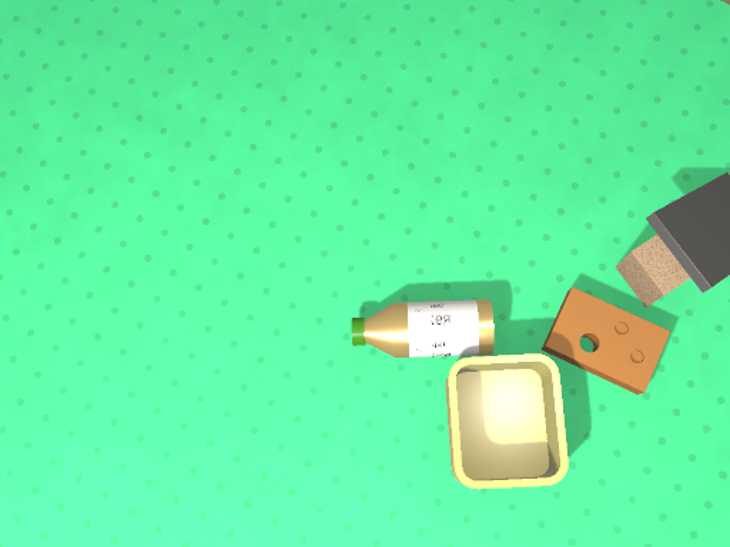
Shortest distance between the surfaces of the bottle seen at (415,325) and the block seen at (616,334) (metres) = 0.055
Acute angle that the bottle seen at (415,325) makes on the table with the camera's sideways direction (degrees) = 2
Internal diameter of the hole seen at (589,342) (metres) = 0.021
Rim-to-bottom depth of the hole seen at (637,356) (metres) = 0.005
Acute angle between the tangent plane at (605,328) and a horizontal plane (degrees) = 0
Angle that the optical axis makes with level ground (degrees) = 77
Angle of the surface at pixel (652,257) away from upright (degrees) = 90
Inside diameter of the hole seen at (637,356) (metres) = 0.014
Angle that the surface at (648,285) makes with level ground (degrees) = 89
